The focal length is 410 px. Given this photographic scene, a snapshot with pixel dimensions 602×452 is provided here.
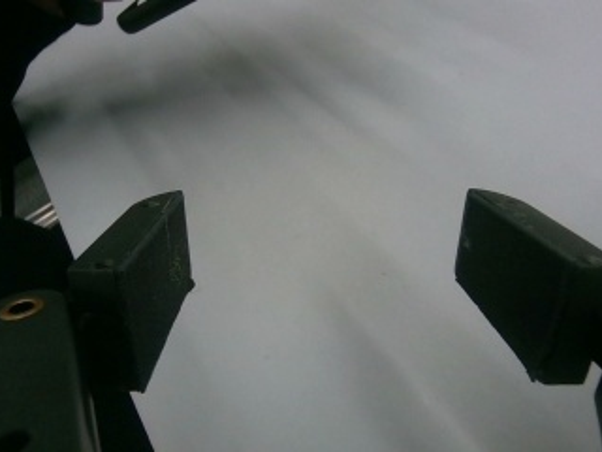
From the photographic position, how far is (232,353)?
17.6 cm

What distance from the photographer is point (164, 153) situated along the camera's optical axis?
0.850ft

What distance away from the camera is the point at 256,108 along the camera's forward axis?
0.266 metres

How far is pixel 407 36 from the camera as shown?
0.276 meters

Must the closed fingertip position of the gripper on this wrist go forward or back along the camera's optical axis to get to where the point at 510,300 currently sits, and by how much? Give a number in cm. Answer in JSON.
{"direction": "back", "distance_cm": 2.8}

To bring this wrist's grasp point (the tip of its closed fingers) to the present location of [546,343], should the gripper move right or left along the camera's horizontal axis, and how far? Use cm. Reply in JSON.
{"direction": "right", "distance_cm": 3.8}

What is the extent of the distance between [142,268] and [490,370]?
133 millimetres

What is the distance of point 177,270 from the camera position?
0.309ft

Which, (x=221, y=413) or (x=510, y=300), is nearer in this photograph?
(x=510, y=300)

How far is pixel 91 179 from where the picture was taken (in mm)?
260

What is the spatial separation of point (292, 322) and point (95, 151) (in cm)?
19.1

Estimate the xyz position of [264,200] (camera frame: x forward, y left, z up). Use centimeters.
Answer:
(22.1, 2.0, 1.4)

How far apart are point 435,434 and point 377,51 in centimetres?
23.0

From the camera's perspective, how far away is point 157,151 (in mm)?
262

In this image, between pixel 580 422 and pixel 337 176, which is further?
pixel 337 176

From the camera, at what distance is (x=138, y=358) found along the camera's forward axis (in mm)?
74

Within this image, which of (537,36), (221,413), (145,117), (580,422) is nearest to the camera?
(580,422)

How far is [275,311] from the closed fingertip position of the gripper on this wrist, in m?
0.079

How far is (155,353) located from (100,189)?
0.663ft

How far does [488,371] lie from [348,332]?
54 millimetres

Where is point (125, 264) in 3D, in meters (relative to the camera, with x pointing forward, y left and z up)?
(0.070, 0.030, -0.007)

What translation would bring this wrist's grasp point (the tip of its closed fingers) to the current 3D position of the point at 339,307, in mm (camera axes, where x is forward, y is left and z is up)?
(65, -10, -29)

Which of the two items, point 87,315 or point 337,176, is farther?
point 337,176

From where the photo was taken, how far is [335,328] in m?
0.173

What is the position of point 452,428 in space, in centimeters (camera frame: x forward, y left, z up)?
(14.4, -5.3, -7.1)

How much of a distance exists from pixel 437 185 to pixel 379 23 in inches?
6.02

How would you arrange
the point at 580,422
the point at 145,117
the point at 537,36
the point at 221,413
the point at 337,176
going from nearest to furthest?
the point at 580,422 < the point at 221,413 < the point at 337,176 < the point at 537,36 < the point at 145,117
